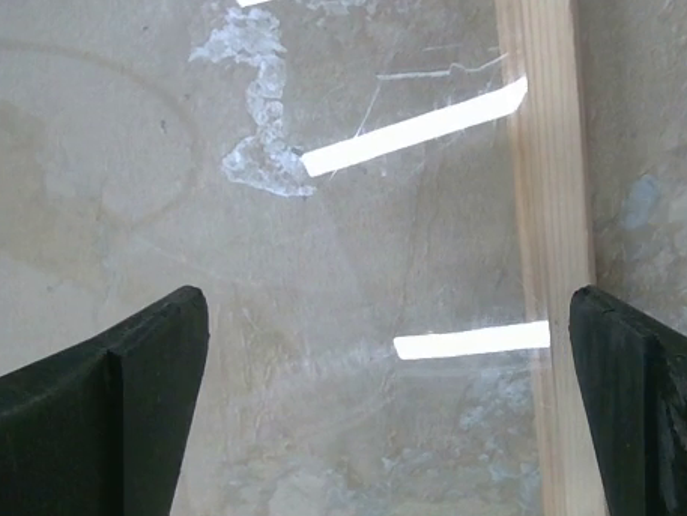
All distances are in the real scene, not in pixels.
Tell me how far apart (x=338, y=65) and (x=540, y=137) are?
6.2 cm

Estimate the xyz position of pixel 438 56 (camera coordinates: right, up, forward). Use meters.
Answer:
(0.027, 0.056, 0.179)

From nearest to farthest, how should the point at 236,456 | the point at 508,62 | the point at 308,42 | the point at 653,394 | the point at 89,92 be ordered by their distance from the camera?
the point at 653,394 < the point at 508,62 < the point at 308,42 < the point at 89,92 < the point at 236,456

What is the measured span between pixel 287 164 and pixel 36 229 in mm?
115

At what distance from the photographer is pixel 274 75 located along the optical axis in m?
0.200

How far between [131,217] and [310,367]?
8.4 centimetres

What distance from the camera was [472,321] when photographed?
202 millimetres

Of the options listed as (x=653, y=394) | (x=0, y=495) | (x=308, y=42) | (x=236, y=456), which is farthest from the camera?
(x=236, y=456)

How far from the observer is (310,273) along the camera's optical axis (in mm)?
219

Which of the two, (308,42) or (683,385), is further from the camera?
(308,42)

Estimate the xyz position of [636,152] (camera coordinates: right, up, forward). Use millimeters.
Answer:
(78, 28, 166)

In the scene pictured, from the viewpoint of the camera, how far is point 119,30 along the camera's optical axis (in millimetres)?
217

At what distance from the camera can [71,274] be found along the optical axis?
262 millimetres

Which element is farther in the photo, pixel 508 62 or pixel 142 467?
pixel 508 62

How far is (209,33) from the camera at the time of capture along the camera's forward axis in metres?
0.204

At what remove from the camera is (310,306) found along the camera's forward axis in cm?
22.4

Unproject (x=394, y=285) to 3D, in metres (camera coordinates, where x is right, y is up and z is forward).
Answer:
(0.017, -0.008, 0.208)

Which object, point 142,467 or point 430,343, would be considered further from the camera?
point 430,343

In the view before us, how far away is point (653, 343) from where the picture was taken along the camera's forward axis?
0.333 feet

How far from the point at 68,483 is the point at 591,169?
143 millimetres

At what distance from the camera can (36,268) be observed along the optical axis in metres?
0.268

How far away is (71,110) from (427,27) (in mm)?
133

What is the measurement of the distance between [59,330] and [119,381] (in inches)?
7.47
